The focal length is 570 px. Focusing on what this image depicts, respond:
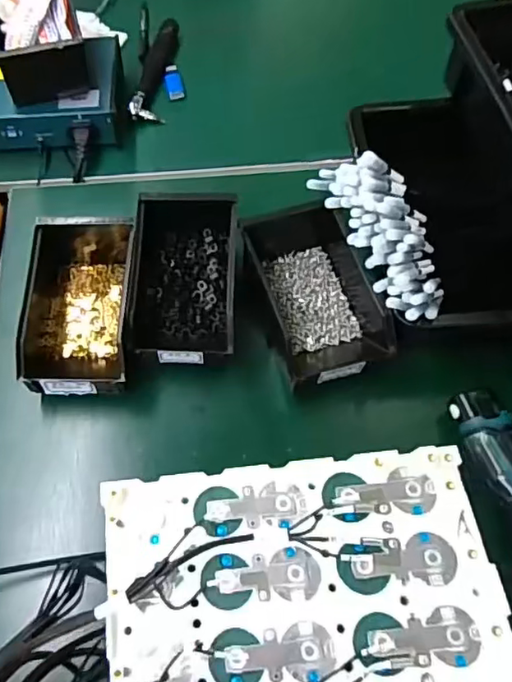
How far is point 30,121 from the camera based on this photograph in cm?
67.7

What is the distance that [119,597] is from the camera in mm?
337

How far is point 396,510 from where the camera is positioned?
15.00 inches

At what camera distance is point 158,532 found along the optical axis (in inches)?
14.30

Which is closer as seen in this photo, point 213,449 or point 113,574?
point 113,574

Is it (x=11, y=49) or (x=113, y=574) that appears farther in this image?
(x=11, y=49)

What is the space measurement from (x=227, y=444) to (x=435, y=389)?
219 millimetres

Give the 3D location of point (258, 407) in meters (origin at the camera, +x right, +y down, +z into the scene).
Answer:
(-0.001, 0.066, 0.570)

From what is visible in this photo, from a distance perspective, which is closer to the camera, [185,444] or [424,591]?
[424,591]

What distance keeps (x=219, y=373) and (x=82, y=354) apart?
0.14 m

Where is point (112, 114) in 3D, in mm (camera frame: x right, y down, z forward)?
(-178, -274, 674)

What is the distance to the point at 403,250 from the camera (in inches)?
20.38

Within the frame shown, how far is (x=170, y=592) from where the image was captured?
0.35 m

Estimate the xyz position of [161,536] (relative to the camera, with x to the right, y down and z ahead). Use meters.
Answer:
(-0.063, 0.127, 0.363)

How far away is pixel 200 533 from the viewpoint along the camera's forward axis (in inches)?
14.04

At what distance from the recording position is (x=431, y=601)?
1.168 feet

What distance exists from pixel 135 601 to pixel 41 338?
321mm

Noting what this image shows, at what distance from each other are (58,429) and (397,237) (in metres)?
0.36

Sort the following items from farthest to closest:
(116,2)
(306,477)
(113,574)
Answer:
(116,2)
(306,477)
(113,574)

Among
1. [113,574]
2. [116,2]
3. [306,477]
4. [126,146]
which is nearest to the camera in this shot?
[113,574]

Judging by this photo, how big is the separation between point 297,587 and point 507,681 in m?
0.12

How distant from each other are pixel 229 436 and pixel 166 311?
0.15 meters

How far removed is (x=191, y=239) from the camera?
0.62 meters
